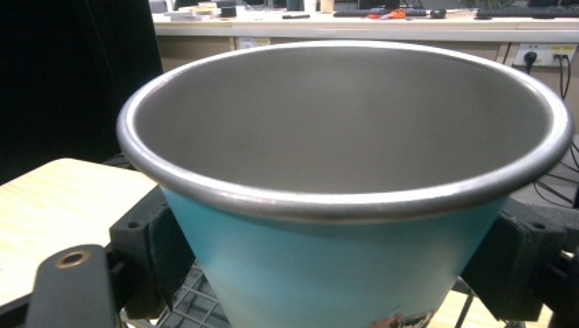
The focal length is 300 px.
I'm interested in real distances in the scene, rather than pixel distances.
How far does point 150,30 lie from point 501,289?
1336 mm

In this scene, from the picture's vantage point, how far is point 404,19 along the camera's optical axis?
4.304ft

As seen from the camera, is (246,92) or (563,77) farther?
(563,77)

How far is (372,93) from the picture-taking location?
0.322 ft

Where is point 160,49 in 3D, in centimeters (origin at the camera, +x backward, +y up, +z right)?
(-170.2, 65.5, -74.0)

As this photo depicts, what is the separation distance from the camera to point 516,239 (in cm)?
6.4

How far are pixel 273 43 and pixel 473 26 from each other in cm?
86.3

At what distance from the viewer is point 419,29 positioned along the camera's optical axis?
122.6 centimetres

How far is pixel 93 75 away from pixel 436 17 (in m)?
1.51

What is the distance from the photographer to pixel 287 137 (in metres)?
0.11

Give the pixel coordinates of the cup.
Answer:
[342, 170]

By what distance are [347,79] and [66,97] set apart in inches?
55.81

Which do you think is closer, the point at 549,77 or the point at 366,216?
the point at 366,216

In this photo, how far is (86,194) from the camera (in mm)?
435

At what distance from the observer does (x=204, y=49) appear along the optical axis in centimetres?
160.7

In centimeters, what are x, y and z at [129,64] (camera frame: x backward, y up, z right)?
(-122.8, 41.1, -66.5)

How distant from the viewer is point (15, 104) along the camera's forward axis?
1.02m

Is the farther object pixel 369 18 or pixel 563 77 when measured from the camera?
pixel 369 18
